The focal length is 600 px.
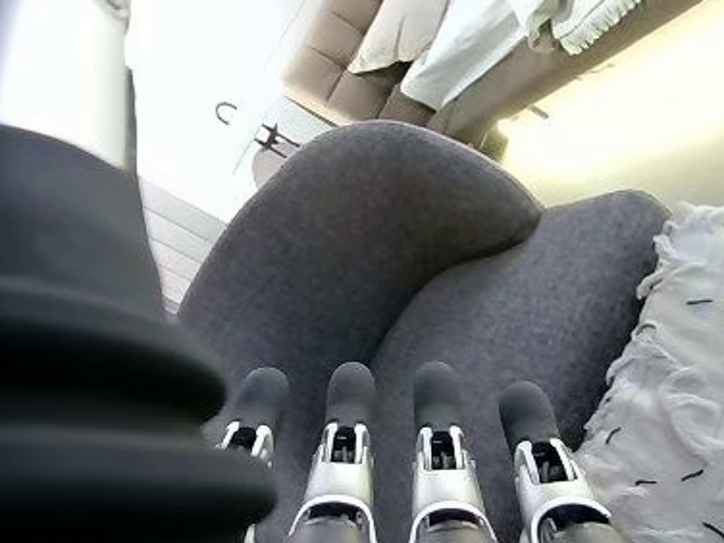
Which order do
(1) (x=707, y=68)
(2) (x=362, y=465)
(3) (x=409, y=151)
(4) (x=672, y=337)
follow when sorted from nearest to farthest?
(2) (x=362, y=465)
(4) (x=672, y=337)
(3) (x=409, y=151)
(1) (x=707, y=68)

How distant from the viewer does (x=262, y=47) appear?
248.4 cm

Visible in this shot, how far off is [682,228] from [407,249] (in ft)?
1.763

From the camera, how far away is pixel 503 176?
886 mm

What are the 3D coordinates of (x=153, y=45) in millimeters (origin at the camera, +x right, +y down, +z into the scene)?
(-816, -888, 2345)

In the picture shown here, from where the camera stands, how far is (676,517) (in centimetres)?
55.2

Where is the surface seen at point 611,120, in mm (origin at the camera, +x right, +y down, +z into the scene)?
(687, -418, 1627)

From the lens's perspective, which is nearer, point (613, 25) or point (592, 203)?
point (592, 203)

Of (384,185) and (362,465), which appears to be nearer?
(362,465)

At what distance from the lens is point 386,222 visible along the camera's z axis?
3.605ft

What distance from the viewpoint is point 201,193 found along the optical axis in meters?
2.343

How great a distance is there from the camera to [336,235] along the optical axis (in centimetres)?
117.9

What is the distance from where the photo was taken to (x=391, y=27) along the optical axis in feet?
7.944

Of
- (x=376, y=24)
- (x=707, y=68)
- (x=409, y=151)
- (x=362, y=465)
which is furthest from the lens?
(x=376, y=24)

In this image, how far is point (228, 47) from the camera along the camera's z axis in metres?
2.439

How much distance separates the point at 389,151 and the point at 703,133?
772 mm

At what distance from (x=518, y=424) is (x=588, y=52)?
1656mm

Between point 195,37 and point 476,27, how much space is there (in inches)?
45.19

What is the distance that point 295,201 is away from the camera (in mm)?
1190

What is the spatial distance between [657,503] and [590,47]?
1.303 meters

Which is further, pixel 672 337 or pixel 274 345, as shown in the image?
pixel 274 345

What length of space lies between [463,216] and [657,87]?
0.900 m

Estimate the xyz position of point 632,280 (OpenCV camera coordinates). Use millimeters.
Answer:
(324, 10, 709)
